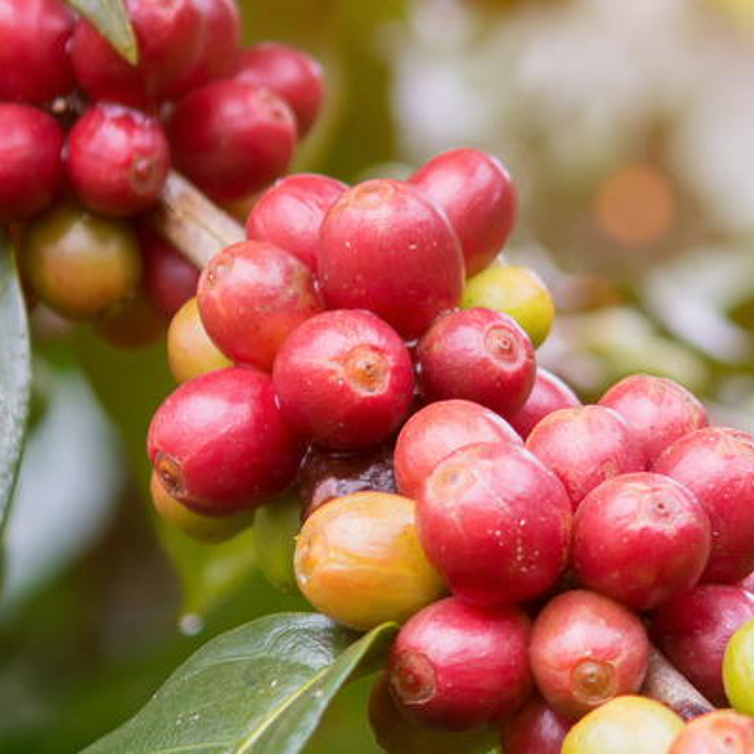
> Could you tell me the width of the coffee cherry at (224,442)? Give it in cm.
The width of the coffee cherry at (224,442) is 1.4 cm.
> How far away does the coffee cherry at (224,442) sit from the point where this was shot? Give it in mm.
The coffee cherry at (224,442) lies at roughly 167 mm from the camera.
